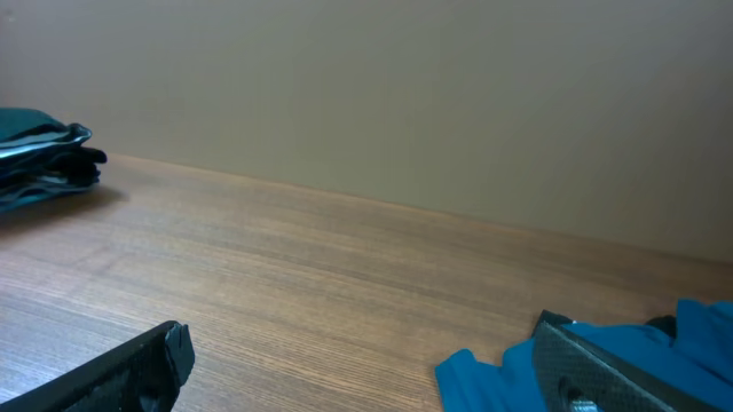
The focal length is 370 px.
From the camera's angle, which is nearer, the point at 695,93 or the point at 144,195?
the point at 695,93

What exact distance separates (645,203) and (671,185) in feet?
0.124

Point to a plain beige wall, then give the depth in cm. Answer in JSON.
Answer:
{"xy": [400, 79], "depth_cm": 55.0}

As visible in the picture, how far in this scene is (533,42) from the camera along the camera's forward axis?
0.487 meters

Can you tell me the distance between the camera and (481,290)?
1.434 feet

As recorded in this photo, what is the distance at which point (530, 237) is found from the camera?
0.567 m

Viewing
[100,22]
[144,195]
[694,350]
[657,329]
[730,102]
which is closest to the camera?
[694,350]

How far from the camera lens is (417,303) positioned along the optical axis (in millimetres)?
406

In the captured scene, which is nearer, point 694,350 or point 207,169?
point 694,350

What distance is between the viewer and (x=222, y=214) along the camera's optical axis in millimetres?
551

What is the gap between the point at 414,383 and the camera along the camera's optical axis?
0.311 metres

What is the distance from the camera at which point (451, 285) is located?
0.442m

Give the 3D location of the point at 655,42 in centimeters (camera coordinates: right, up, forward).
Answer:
(36.0, 19.9, 45.2)

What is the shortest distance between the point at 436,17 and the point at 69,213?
0.579 m

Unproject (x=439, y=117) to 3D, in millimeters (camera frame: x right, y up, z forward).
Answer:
(115, 132, 559)

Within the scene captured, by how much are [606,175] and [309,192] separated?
45.9cm

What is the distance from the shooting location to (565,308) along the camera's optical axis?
41.9cm

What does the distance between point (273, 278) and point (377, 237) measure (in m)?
0.166
